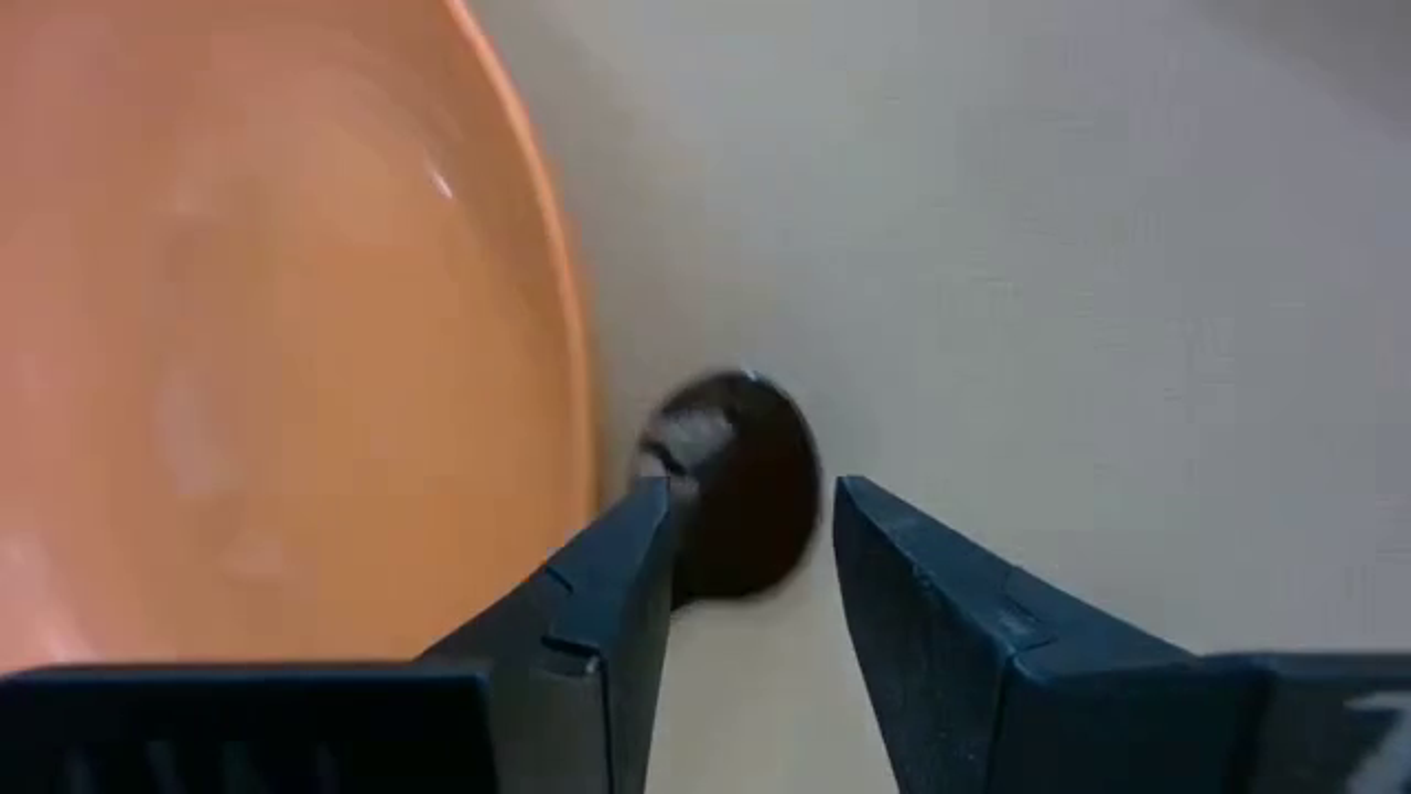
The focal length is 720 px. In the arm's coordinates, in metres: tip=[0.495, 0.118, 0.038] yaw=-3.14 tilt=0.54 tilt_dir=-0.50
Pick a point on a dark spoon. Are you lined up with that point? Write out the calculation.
Dark spoon: at (741, 512)
Going straight down, the gripper lands at: (836, 476)
Error right in the image ≈ -0.015 m
Error up in the image ≈ -0.007 m
Image right, in the arm's axes = (cos(yaw), sin(yaw)) = (cos(-3.14), sin(-3.14)) = (-1.000, -0.002)
Image up, in the arm's axes = (-sin(yaw), cos(yaw)) = (0.002, -1.000)
Move = error right × image right + error up × image up = -0.015 × (-1.000, -0.002) + (-0.007) × (0.002, -1.000) = (0.015, 0.007) m
New position = tip + move = (0.495, 0.118) + (0.015, 0.007) = (0.510, 0.125) m
Distance to move = √(0.015² + 0.007²) = 0.017 m
Lined up (within 0.02 m)? 0.017 < 0.02, so yes
